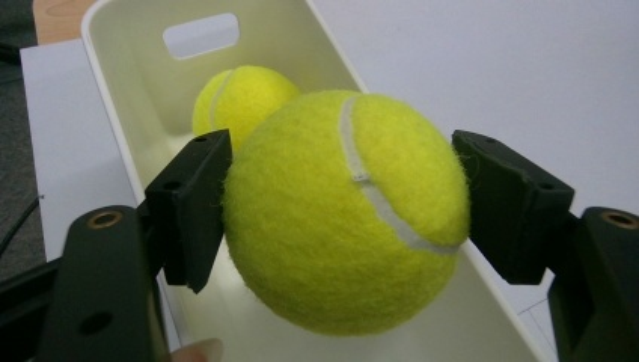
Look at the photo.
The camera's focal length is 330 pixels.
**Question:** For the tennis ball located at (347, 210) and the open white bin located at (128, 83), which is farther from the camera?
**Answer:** open white bin

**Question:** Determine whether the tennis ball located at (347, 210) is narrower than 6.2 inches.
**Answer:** Yes

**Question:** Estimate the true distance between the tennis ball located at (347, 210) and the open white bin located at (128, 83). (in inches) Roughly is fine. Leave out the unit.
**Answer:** 6

